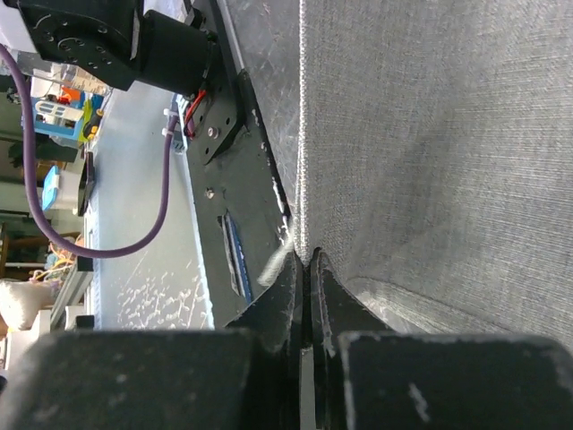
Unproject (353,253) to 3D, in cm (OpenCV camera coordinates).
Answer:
(3.5, 2.0, 20.2)

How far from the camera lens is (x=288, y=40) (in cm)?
28.8

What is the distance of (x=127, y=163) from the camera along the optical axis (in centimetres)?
59.8

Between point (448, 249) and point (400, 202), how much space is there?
0.033 metres

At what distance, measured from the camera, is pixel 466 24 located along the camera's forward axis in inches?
6.68

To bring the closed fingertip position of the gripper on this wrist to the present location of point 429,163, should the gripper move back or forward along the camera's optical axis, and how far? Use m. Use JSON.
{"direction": "forward", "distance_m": 0.028}

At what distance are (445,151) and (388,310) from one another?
0.081 metres

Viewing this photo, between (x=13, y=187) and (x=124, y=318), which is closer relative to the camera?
(x=124, y=318)

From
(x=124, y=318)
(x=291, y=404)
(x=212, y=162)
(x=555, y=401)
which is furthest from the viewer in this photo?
(x=124, y=318)

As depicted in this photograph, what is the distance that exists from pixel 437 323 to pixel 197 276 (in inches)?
9.50

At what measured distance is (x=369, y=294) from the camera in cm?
19.9

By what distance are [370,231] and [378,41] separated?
0.098 m

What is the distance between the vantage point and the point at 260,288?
0.919 feet

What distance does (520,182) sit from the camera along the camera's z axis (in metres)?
0.145

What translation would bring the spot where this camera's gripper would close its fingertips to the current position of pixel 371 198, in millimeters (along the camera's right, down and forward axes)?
(35, -26, 48)

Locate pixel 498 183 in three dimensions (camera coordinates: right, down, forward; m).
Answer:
(0.087, -0.013, 0.153)

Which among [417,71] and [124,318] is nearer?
[417,71]

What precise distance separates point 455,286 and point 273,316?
109mm

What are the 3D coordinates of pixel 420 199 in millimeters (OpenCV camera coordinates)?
(64, -7, 179)

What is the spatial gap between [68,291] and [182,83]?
550 millimetres

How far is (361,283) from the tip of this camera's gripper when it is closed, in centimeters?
6.3

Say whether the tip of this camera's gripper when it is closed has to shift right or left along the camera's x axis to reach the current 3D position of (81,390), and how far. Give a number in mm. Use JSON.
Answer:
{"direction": "left", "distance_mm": 26}

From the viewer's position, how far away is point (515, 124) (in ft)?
0.490

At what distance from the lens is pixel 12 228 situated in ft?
14.008

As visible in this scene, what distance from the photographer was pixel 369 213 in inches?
7.80

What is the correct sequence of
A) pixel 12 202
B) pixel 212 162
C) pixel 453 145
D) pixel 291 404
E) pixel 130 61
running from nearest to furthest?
1. pixel 291 404
2. pixel 453 145
3. pixel 130 61
4. pixel 212 162
5. pixel 12 202
